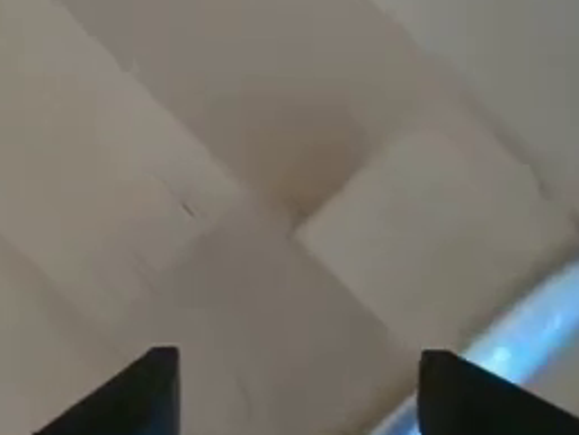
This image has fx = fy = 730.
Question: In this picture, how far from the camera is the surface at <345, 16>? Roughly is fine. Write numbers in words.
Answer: one hundred fifty-nine millimetres

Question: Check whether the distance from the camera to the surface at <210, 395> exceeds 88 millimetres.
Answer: yes

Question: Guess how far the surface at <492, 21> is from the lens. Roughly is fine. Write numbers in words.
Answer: one hundred sixty millimetres

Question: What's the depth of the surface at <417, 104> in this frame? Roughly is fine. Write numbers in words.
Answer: one hundred sixty-one millimetres

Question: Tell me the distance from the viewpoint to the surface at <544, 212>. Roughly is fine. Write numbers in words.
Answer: one hundred sixty-two millimetres

